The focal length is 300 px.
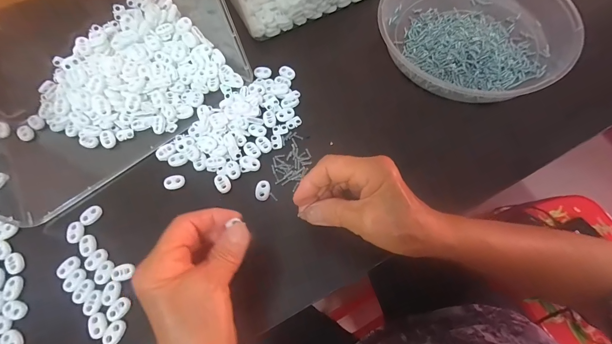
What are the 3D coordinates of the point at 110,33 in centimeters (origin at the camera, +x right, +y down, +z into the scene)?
(-23.9, -16.9, 37.0)

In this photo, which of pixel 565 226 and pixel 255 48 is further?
pixel 565 226

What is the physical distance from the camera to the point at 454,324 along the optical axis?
0.359 meters

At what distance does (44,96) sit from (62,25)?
88 mm

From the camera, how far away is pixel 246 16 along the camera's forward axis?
39.9 centimetres

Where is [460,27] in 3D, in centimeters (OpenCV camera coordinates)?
(19.9, -18.5, 38.1)

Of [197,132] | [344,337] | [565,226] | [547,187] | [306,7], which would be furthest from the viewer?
[547,187]

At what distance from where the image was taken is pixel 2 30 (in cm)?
32.5

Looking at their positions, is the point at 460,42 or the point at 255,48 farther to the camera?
the point at 255,48

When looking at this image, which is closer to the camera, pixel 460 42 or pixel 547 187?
pixel 460 42

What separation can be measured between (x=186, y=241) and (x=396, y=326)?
337 millimetres

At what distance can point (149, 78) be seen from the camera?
1.228 ft

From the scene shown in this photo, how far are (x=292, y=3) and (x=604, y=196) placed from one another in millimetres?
1386

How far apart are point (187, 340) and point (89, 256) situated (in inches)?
7.55

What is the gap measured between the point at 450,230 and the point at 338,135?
28.5 centimetres

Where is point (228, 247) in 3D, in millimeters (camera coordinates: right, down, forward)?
(-58, 57, 227)

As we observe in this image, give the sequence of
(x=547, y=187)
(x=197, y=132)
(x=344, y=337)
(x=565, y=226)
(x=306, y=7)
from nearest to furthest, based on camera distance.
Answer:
(x=197, y=132) < (x=306, y=7) < (x=344, y=337) < (x=565, y=226) < (x=547, y=187)

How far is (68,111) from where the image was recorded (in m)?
0.362

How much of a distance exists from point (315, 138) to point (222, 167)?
0.656 ft

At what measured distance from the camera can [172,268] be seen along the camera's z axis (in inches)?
7.87

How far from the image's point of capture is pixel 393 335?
39.1 cm

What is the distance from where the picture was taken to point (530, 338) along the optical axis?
0.327m

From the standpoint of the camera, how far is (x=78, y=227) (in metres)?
0.321
